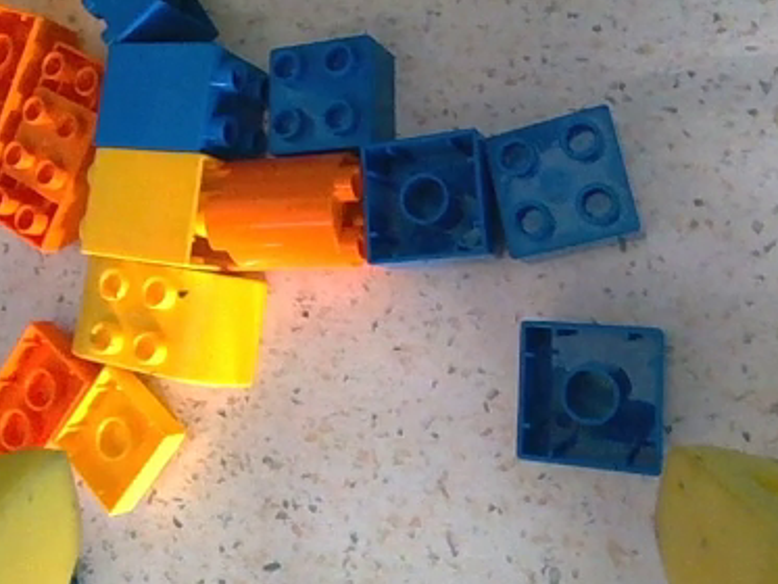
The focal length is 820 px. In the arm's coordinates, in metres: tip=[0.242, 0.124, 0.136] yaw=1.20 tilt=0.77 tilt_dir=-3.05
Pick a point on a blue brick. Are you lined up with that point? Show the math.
Blue brick: at (593, 378)
Going straight down, the gripper lands at: (549, 425)
Gap right in the picture: about 0.010 m
Gap up in the picture: about 0.010 m
Picture right, in the arm's axes = (cos(yaw), sin(yaw)) = (cos(1.20), sin(1.20)) = (0.362, 0.932)
Picture up, in the arm's axes = (-sin(yaw), cos(yaw)) = (-0.932, 0.362)
Move = gap right * picture right + gap up * picture up = 0.010 * (0.362, 0.932) + 0.010 * (-0.932, 0.362) = (-0.006, 0.013) m
Target = tip + move = (0.242, 0.124) + (-0.006, 0.013) = (0.236, 0.137) m
Length of the move = sqrt((-0.006)^2 + 0.013^2) = 0.014 m
Lined up (within 0.02 m)? 0.014 < 0.02, so yes
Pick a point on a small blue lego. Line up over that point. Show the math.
Small blue lego: at (334, 86)
Going straight down, the gripper lands at: (549, 425)
Gap right in the picture: about -0.053 m
Gap up in the picture: about 0.090 m
Picture right, in the arm's axes = (cos(yaw), sin(yaw)) = (cos(1.20), sin(1.20)) = (0.362, 0.932)
Picture up, in the arm's axes = (-sin(yaw), cos(yaw)) = (-0.932, 0.362)
Move = gap right * picture right + gap up * picture up = -0.053 * (0.362, 0.932) + 0.090 * (-0.932, 0.362) = (-0.103, -0.017) m
Target = tip + move = (0.242, 0.124) + (-0.103, -0.017) = (0.139, 0.107) m
Length of the move = sqrt((-0.103)^2 + (-0.017)^2) = 0.104 m
Already lined up (within 0.02 m)? 0.104 >= 0.02, so no
